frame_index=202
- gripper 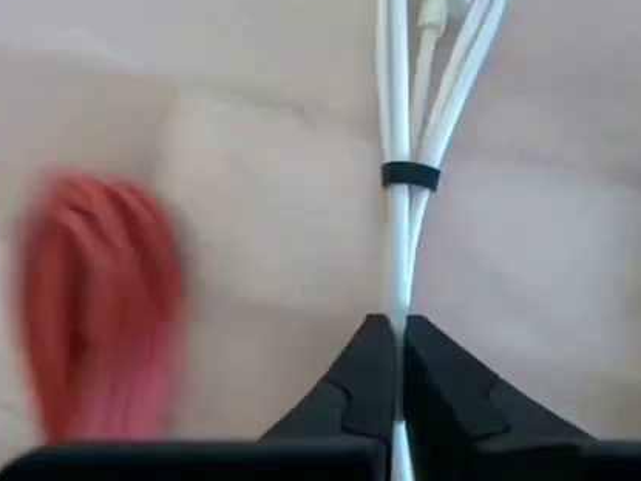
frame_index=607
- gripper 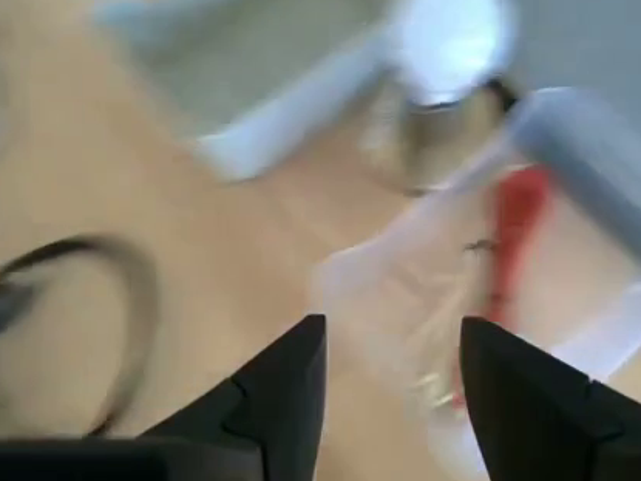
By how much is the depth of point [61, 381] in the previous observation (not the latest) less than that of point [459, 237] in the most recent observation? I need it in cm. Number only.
24.0
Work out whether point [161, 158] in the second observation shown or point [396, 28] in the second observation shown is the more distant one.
point [161, 158] in the second observation shown
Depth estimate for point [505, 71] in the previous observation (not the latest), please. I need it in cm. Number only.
12.4
